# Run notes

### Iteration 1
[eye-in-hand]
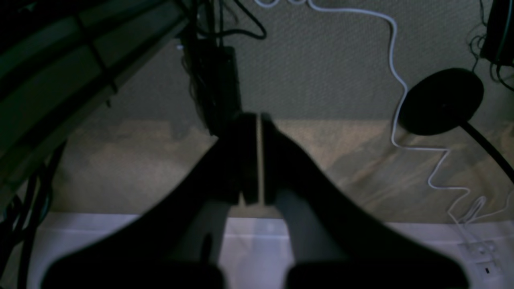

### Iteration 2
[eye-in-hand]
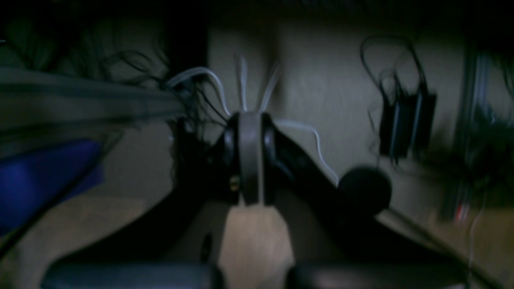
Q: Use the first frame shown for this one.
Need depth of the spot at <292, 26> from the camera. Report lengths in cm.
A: Relative to the camera, the spot at <292, 26> sits at a depth of 50.5 centimeters.
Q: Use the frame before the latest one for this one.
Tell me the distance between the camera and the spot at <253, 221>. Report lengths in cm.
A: Seen from the camera, the spot at <253, 221> lies at a depth of 106.1 centimeters.
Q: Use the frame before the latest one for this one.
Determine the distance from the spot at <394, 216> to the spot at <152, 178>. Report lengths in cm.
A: As the crow flies, the spot at <394, 216> to the spot at <152, 178> is 106.1 centimeters.
